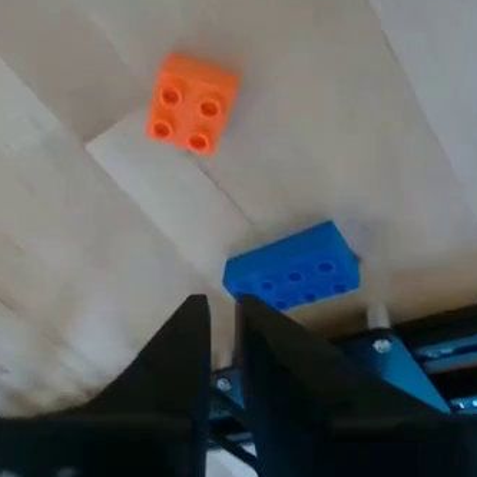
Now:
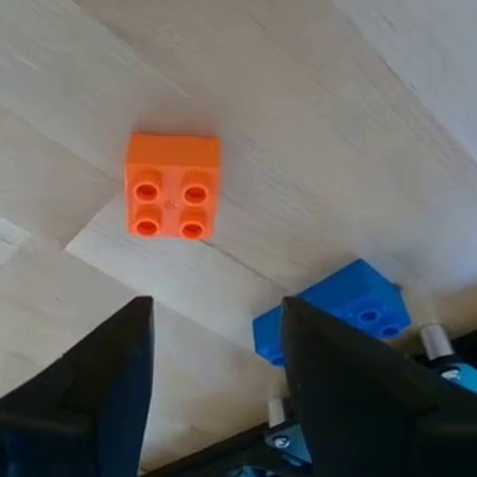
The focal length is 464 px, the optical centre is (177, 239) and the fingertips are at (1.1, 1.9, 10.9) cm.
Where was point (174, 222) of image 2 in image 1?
[184, 130]
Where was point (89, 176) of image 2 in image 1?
[126, 82]
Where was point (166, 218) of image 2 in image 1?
[179, 124]
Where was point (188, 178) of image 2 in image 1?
[207, 93]
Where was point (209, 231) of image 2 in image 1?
[211, 150]
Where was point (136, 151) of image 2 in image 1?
[171, 63]
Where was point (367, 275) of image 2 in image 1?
[333, 238]
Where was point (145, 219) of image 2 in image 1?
[161, 121]
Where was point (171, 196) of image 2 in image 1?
[188, 105]
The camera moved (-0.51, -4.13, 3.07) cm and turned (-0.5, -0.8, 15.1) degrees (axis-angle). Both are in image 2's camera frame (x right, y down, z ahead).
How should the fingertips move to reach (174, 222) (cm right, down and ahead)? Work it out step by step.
Match in image 1: (184, 130)
Lens distortion: small
With the camera's turn undone = (184, 130) rotated by (0.5, 0.8, -15.1) degrees = (161, 127)
Disparity in y = 127 - 222 = -95 px
Pixels from centre = 127 - 239 = -112 px
Depth = (focal length * move down - pixels from centre * move ahead) / disparity = (464 * (-4.13) - (-112) * 3.07) / (-95) = (-1916.32 - (-343.84)) / (-95) = -1572.48 / (-95) = 16.6 cm
Right of the camera = (x - centre x) * depth / focal length = (174 - 177) * 16.6 / 464 = -0.1 cm
Down from the camera = (y - centre y) * depth / focal length = (222 - 239) * 16.6 / 464 = -0.6 cm
Offset = (right, down, depth) - fingertips = (-0.1, -0.6, 16.6) - (1.1, 1.9, 10.9) = (-1.2, -2.5, 5.7) cm
Would closing now pinch that exact spot? no
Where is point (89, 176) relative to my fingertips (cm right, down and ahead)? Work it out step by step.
Match in image 1: (126, 82)
Lens distortion: small
With the camera's turn undone = (126, 82) rotated by (0.5, 0.8, -15.1) degrees = (93, 96)
Disparity in y = 96 - 176 = -80 px
Pixels from centre = 96 - 239 = -143 px
Depth = (focal length * move down - pixels from centre * move ahead) / disparity = (464 * (-4.13) - (-143) * 3.07) / (-80) = (-1916.32 - (-439.01)) / (-80) = -1477.31 / (-80) = 18.5 cm
Right of the camera = (x - centre x) * depth / focal length = (89 - 177) * 18.5 / 464 = -3.5 cm
Down from the camera = (y - centre y) * depth / focal length = (176 - 239) * 18.5 / 464 = -2.5 cm
Offset = (right, down, depth) - fingertips = (-3.5, -2.5, 18.5) - (1.1, 1.9, 10.9) = (-4.6, -4.4, 7.6) cm
Would closing now pinch that exact spot? no
